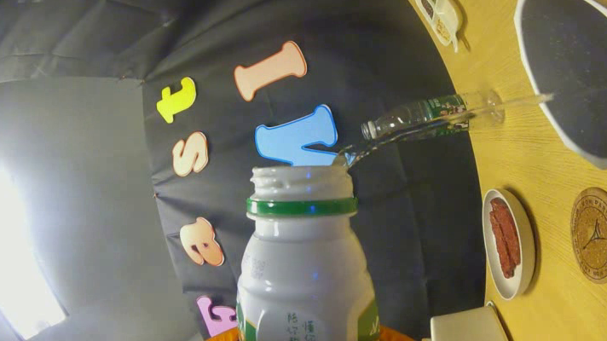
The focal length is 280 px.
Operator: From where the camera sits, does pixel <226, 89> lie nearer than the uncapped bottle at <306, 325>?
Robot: No
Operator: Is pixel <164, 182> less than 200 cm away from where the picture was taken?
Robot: Yes
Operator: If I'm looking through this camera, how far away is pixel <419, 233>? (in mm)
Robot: 725 mm
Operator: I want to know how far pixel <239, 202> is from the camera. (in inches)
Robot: 38.6 in
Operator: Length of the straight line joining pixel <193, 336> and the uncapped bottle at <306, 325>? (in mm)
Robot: 2116 mm
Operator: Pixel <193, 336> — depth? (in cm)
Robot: 155.8 cm
